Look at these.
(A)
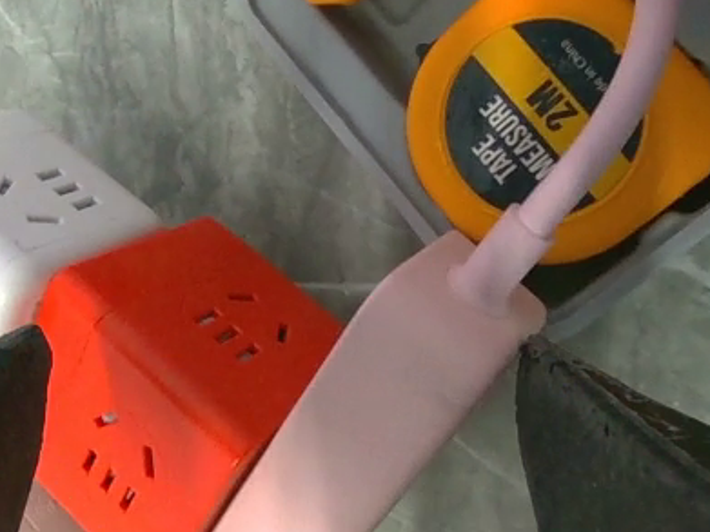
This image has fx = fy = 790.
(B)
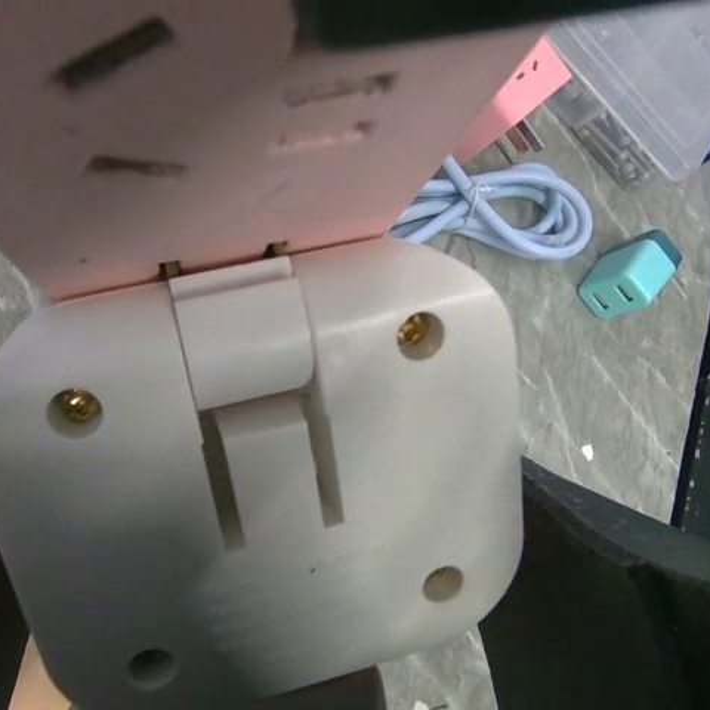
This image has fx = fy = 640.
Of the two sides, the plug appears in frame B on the right.
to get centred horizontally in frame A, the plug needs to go right.
